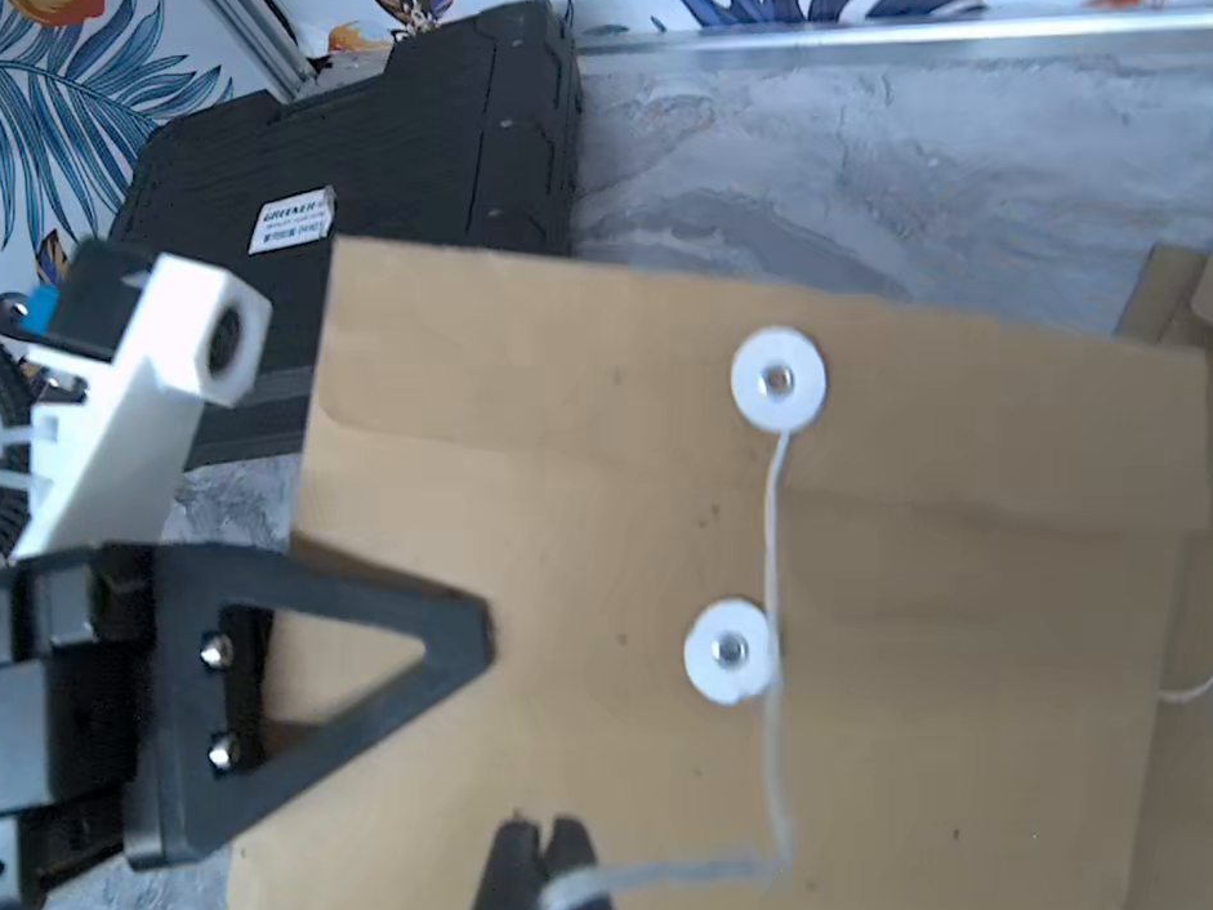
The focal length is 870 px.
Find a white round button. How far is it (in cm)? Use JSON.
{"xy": [780, 371], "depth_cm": 21.7}
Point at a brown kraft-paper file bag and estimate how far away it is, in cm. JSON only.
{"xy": [530, 456], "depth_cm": 22.1}
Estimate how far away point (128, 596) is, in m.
0.196
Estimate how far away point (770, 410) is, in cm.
21.3
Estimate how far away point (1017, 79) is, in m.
0.491
